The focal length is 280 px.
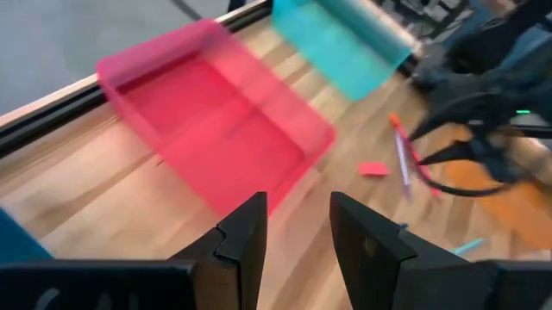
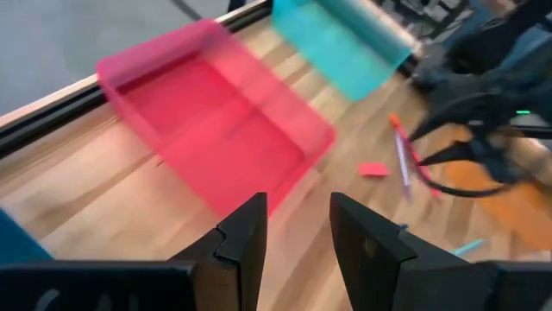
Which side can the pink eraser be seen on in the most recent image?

right

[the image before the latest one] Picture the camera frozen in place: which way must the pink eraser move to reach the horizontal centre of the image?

left

